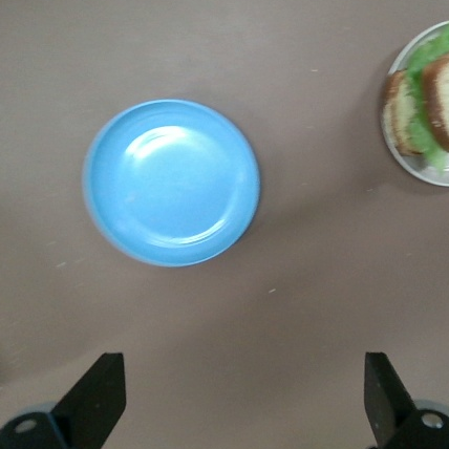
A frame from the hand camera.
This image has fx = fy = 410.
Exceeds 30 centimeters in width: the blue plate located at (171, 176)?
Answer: no
